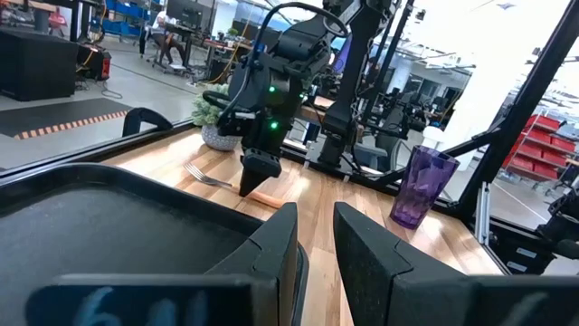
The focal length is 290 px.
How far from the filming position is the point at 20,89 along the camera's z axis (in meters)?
2.695

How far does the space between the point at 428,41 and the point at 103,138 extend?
4.612m

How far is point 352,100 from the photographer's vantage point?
67.1 cm

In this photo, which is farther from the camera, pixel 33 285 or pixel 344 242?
pixel 33 285

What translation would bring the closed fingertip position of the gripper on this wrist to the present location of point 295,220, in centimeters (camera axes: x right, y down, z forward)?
(-0.9, -0.2, -1.9)

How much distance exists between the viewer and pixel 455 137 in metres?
4.708

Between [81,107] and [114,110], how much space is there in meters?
0.299

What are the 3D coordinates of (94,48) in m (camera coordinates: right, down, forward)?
(-2.527, -1.502, 3.719)

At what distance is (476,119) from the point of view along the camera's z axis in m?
4.511

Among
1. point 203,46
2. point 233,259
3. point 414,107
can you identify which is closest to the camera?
point 233,259

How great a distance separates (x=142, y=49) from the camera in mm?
5215

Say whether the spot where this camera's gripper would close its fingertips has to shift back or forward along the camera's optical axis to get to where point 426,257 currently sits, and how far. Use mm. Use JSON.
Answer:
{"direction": "back", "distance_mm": 43}

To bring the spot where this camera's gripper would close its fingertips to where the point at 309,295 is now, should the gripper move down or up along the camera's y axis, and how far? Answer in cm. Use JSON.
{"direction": "down", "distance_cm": 13.1}

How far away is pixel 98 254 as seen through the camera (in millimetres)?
298

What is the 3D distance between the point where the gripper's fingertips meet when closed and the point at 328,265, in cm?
31.7

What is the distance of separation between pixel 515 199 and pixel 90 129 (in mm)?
5319

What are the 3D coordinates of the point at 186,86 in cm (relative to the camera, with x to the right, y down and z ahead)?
(-182.8, -138.0, 509.9)

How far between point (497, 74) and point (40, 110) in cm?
565.5

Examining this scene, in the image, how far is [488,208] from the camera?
682mm

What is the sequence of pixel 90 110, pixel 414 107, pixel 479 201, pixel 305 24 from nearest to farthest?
pixel 305 24
pixel 479 201
pixel 414 107
pixel 90 110

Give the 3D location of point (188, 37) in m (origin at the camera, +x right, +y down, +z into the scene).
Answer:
(-1.742, -2.165, 4.930)

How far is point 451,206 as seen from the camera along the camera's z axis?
0.742m

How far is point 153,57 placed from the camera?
5.382 meters

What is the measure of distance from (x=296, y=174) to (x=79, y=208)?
428 mm

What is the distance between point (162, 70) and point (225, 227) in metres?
5.763

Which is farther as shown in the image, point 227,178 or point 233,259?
point 227,178
